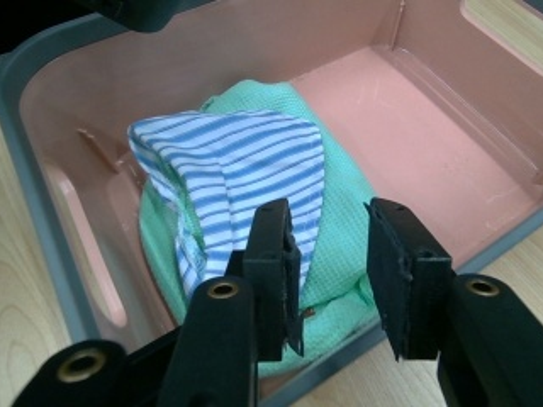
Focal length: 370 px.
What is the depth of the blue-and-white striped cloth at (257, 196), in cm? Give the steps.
Physical size ~ 8.4 cm
Edge pixels: (169, 205), (321, 191)
Apparent size = sqrt((321 - 169)**2 + (205 - 191)**2) = 153 px
Distance from the camera = focal length * physical size / apparent size = 370 * 8.4 / 153 = 20.3 cm
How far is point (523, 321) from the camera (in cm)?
6.0
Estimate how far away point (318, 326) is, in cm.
17.5
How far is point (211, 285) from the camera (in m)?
0.071
